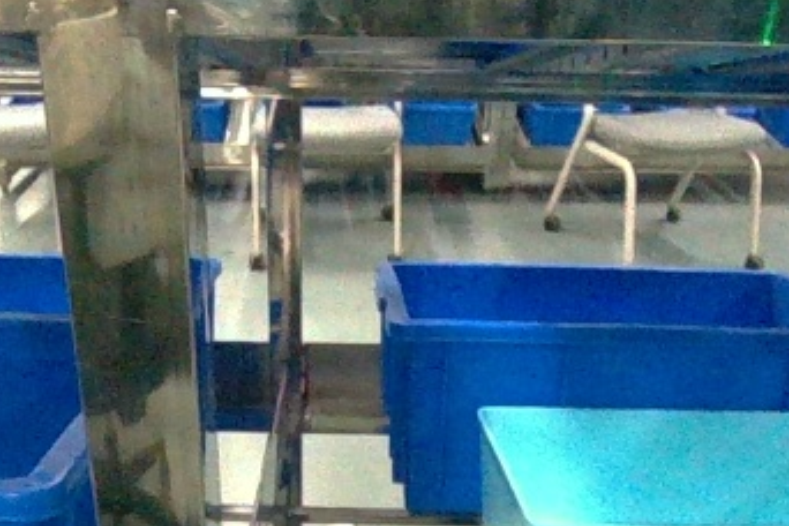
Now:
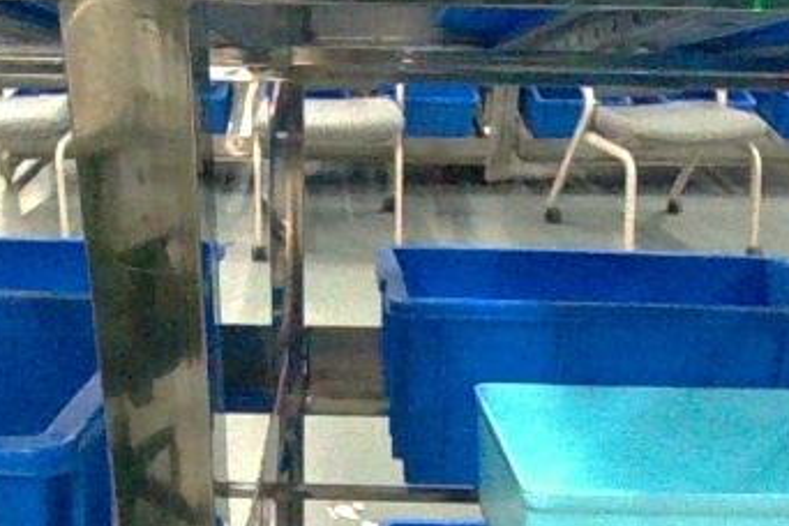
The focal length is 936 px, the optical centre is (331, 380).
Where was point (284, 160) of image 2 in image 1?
[282, 170]
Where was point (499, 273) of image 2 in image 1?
[500, 290]
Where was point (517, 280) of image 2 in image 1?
[519, 297]
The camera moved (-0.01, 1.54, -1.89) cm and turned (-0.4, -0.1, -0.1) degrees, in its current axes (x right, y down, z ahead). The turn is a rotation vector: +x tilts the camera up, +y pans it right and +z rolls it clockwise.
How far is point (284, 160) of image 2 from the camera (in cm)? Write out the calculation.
Match in image 1: (282, 170)
Lens distortion: small
Without the rotation = (282, 170) rotated by (0.4, 0.1, 0.1) degrees = (284, 163)
Disparity in y = 163 - 160 = 3 px, too small to triangulate
Depth by eye ~ 98.4 cm
